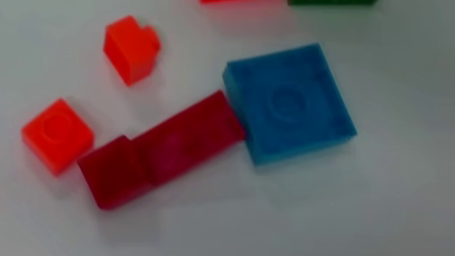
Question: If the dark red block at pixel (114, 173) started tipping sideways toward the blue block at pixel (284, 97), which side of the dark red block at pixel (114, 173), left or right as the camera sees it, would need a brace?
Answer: Right.

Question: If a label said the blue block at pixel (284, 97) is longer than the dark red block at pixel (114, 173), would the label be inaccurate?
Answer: No.

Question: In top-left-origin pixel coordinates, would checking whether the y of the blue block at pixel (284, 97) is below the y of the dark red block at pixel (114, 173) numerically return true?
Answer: Yes.

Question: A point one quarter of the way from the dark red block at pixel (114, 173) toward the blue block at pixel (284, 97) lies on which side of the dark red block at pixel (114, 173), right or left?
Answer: Right.

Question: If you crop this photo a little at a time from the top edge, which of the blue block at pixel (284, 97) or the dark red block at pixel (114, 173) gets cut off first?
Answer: The blue block.

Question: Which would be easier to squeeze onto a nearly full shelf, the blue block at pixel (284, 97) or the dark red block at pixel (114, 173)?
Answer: The dark red block.

